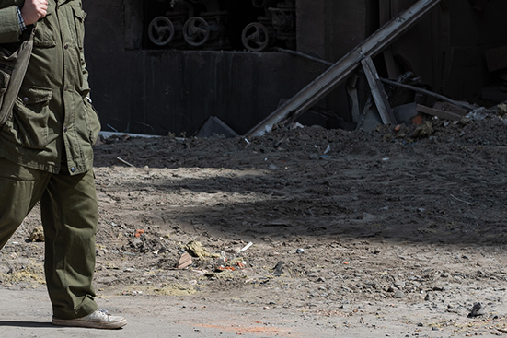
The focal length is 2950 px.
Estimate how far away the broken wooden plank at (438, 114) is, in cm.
1895.3
